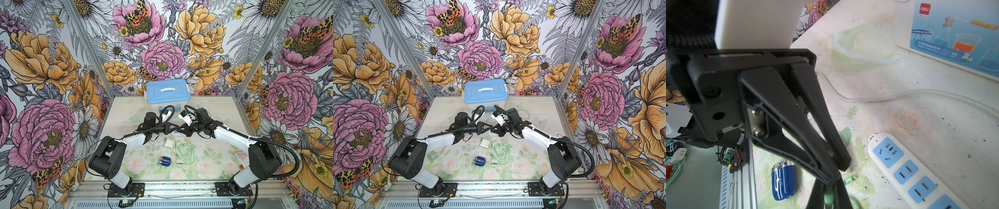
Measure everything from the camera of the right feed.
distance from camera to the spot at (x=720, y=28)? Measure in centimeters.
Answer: The spot at (x=720, y=28) sits about 6.8 cm away.
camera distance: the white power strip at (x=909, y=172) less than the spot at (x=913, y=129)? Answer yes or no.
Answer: Yes
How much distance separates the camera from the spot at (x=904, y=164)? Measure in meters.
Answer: It's roughly 0.176 m from the lens.
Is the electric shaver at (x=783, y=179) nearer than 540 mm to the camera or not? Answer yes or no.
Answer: Yes
